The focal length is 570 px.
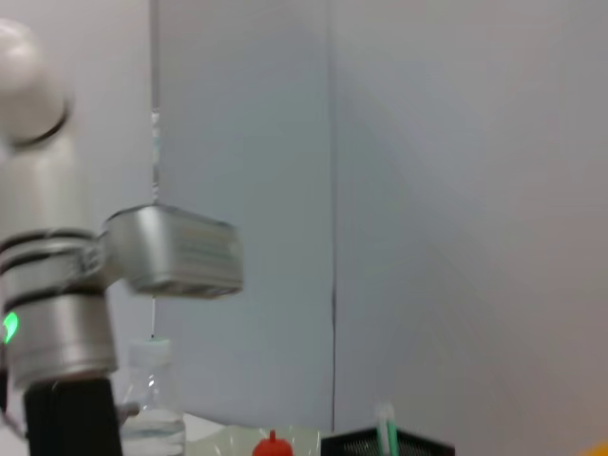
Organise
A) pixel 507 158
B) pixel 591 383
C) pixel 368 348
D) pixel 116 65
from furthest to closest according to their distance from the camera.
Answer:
pixel 116 65, pixel 368 348, pixel 507 158, pixel 591 383

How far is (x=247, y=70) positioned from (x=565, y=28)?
19.31 inches

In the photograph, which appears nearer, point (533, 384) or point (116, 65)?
point (533, 384)

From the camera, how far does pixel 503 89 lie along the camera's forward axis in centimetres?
61.0

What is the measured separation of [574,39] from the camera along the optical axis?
1.813ft

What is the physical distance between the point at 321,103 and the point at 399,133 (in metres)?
0.145

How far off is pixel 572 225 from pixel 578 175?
48 millimetres

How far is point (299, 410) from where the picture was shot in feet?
2.605

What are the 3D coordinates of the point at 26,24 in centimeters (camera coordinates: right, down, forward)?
(-43.4, -31.3, 88.6)

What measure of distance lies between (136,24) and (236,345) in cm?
59.2

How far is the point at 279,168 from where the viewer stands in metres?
0.850

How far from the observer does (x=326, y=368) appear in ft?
2.527

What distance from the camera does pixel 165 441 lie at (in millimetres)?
439

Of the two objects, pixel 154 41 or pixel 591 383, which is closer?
pixel 591 383

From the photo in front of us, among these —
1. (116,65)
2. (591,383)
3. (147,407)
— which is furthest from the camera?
(116,65)

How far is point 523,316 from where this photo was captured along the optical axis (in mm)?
589

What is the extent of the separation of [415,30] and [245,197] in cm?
35.6

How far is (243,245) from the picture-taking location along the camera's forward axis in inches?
35.01

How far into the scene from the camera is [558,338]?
56.4 cm

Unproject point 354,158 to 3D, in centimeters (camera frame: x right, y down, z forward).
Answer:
(5.8, -9.4, 75.7)

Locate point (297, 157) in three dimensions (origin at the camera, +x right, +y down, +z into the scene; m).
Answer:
(-0.018, -0.104, 0.827)

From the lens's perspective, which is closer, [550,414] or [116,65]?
[550,414]

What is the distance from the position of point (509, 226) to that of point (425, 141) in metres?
0.147
